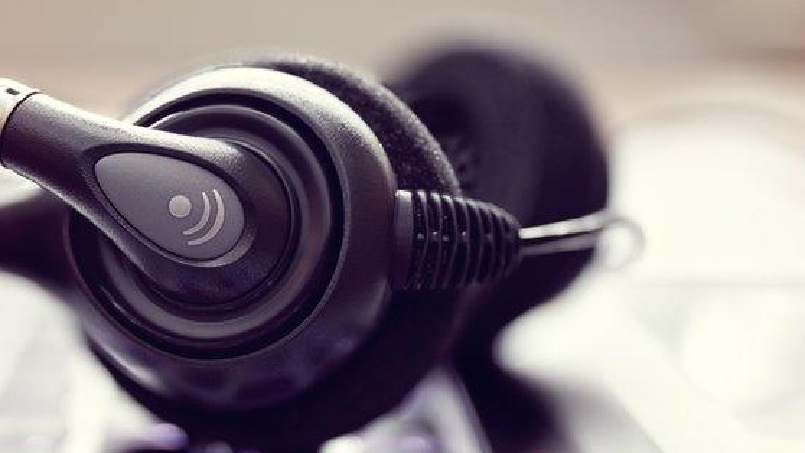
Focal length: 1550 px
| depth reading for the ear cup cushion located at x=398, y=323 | 208 mm |
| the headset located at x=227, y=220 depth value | 198 mm |
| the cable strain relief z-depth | 201 mm |
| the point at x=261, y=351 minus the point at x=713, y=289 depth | -85 mm |
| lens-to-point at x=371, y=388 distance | 210 mm |
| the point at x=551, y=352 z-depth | 259 mm |
